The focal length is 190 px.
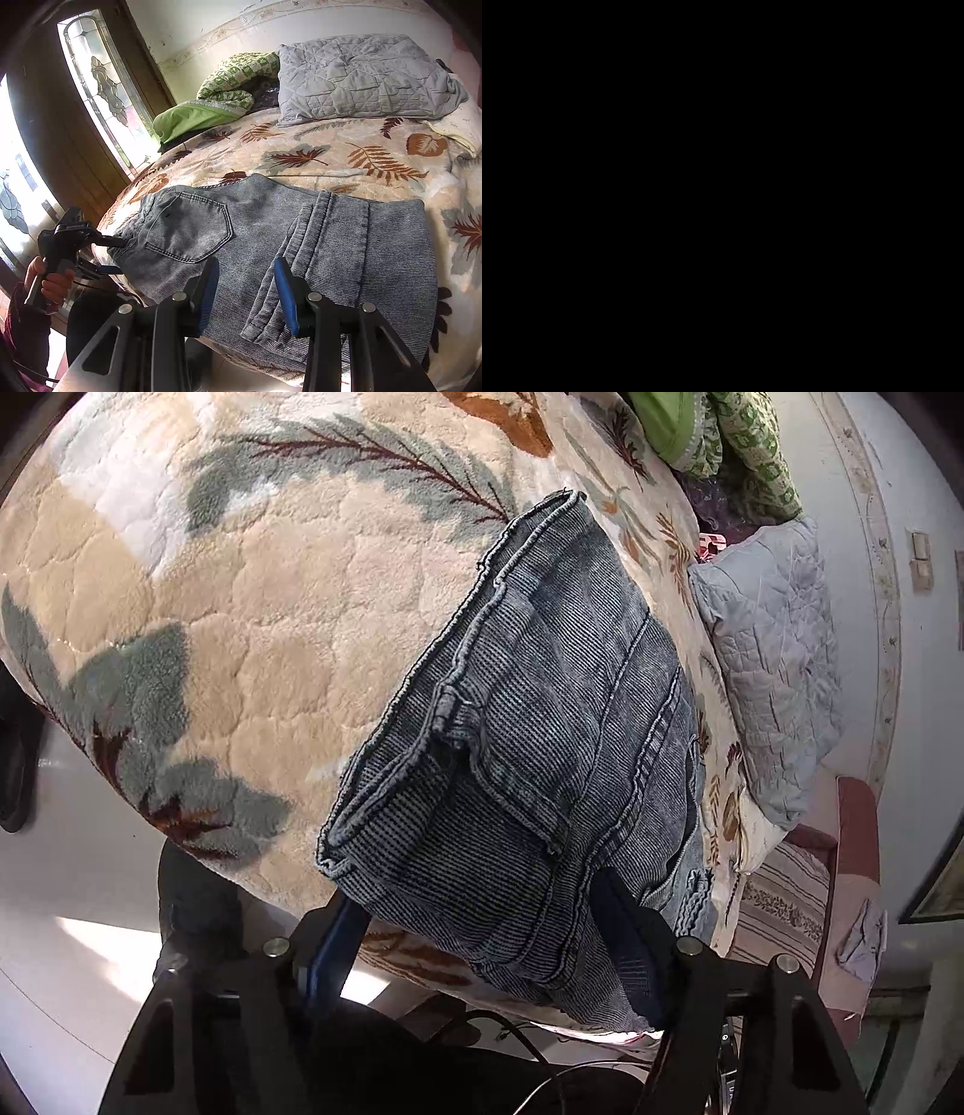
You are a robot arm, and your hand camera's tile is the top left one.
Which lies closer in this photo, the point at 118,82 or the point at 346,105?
the point at 346,105

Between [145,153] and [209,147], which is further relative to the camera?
[145,153]

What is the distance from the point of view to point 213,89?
0.61 metres

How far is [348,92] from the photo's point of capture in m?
0.36

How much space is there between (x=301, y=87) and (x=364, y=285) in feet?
1.76

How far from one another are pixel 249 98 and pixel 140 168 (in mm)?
786

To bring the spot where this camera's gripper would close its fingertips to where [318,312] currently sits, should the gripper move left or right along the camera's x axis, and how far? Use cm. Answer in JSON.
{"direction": "right", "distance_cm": 3.1}

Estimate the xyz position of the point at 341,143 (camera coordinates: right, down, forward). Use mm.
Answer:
(213, -151, 345)

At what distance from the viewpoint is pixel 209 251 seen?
22.7cm

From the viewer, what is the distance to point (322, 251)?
0.537ft

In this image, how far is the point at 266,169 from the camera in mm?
340

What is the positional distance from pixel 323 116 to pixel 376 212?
0.42 meters

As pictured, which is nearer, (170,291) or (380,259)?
(380,259)

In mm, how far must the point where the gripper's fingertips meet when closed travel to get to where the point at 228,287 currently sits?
70

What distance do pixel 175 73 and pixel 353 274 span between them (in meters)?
1.48

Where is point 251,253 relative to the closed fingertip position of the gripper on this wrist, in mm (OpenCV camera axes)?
(7, 9, 75)

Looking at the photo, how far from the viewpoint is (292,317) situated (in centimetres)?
7.0

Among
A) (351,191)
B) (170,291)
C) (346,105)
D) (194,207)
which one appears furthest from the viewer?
(346,105)

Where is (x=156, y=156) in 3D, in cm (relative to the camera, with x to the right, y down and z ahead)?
(-58.3, -37.4, 108.2)

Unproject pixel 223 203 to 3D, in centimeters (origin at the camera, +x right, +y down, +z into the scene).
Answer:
(-3.2, -1.4, 27.6)

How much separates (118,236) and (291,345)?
0.37m

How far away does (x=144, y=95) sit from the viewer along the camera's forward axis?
35.35 inches

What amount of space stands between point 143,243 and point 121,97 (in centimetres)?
109.3

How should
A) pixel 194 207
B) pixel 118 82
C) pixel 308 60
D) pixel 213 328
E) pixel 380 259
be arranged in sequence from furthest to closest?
pixel 118 82 > pixel 308 60 > pixel 194 207 > pixel 213 328 > pixel 380 259

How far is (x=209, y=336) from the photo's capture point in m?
0.15

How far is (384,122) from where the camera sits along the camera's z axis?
1.133ft

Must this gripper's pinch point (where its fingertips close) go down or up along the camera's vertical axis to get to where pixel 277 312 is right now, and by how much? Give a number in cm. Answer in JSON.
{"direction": "down", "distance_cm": 5.0}
